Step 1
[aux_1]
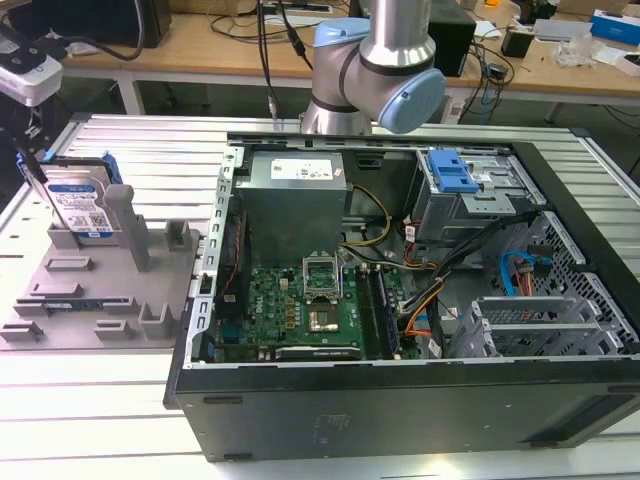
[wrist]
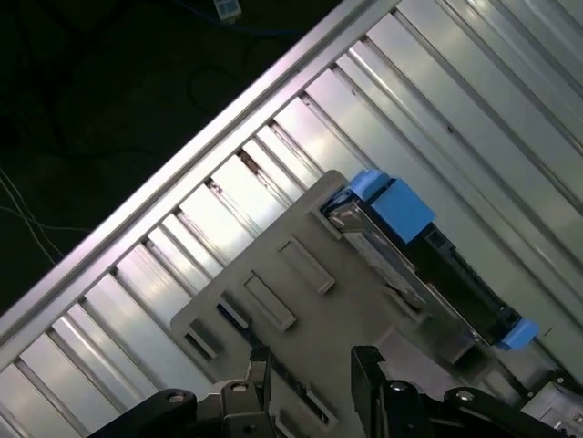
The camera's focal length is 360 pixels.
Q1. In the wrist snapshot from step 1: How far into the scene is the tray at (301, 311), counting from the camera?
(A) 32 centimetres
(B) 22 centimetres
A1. (A) 32 centimetres

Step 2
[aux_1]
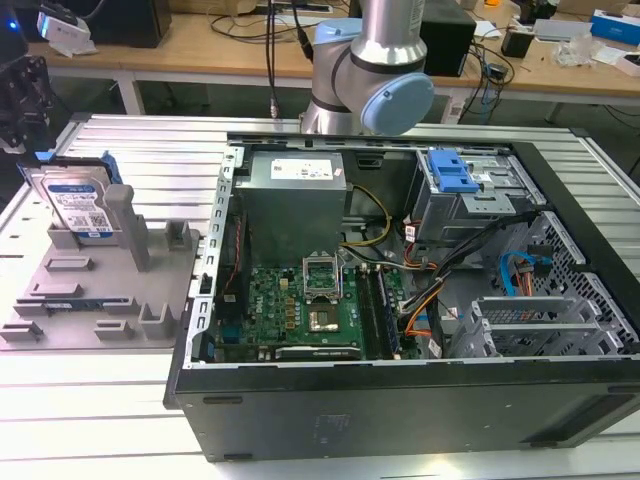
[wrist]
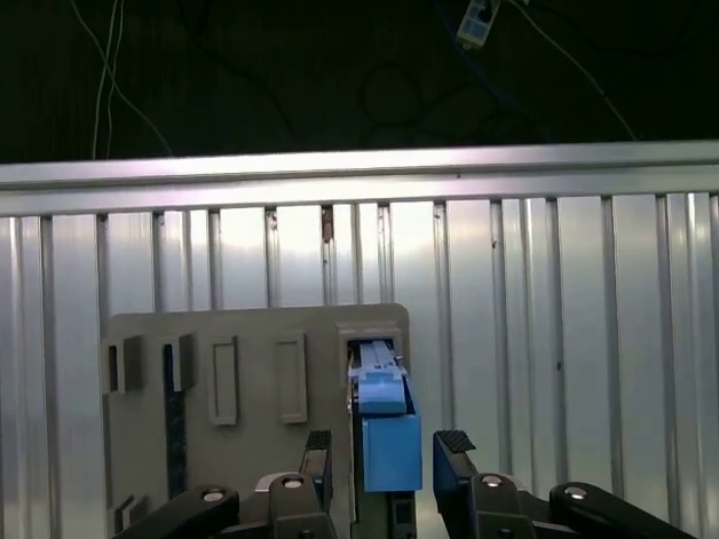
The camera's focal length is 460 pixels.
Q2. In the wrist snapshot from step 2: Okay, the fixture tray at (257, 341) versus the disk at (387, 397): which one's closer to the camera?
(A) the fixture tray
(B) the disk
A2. (B) the disk

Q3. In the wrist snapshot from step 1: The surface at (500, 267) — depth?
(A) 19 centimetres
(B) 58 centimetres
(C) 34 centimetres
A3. (C) 34 centimetres

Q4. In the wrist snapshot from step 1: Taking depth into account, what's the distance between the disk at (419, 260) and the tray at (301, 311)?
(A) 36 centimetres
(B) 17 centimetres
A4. (B) 17 centimetres

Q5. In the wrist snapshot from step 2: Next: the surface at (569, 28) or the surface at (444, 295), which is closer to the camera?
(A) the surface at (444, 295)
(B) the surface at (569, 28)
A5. (A) the surface at (444, 295)

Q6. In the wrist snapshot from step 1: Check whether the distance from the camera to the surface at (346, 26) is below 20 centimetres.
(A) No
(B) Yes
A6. (A) No

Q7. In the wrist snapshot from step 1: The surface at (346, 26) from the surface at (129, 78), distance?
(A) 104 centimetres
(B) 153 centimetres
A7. (A) 104 centimetres

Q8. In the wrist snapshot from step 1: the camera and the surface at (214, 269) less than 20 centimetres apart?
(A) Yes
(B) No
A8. (B) No

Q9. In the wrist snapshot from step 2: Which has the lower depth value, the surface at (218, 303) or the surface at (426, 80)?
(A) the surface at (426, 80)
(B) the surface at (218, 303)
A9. (B) the surface at (218, 303)

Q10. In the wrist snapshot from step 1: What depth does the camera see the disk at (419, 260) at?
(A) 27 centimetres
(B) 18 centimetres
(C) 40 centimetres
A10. (B) 18 centimetres

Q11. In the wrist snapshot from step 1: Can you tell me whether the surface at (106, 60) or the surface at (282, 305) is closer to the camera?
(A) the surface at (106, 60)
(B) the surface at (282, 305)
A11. (B) the surface at (282, 305)

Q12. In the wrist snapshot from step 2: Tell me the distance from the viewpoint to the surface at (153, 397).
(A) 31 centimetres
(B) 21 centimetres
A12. (A) 31 centimetres

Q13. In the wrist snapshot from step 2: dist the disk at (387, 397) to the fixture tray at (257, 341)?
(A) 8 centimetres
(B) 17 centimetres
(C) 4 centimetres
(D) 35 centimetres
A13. (B) 17 centimetres

